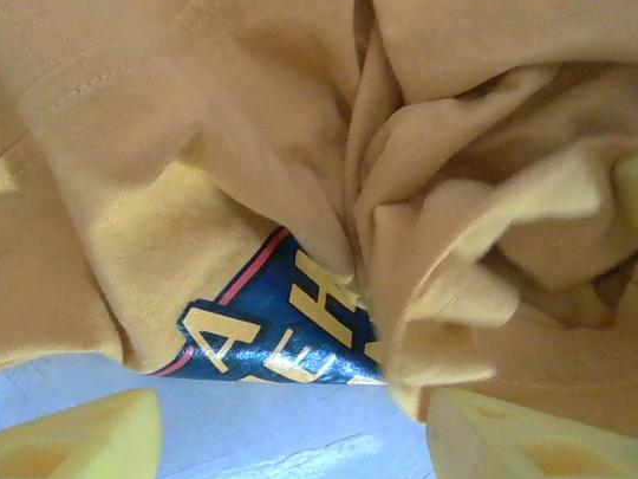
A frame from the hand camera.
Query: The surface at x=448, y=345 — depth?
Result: 110 millimetres
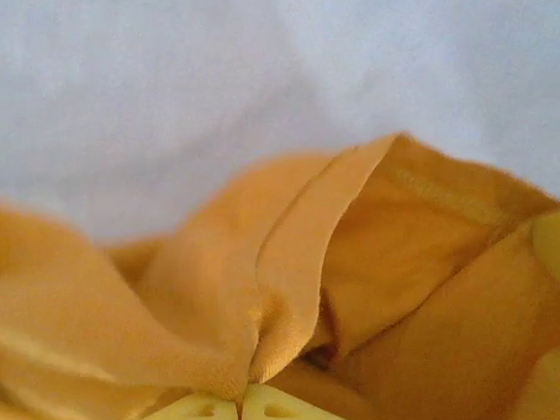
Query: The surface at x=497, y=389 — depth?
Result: 192 millimetres
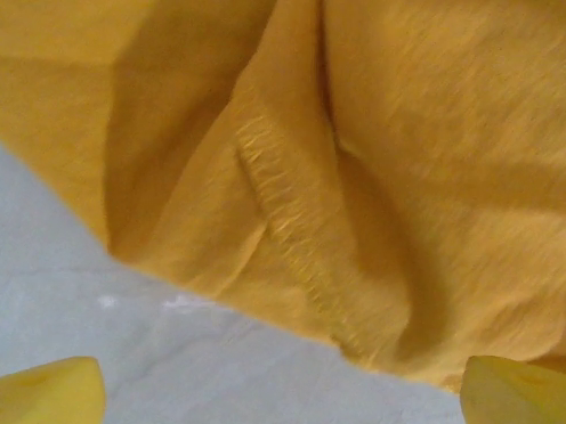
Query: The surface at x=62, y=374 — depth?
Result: 80 millimetres
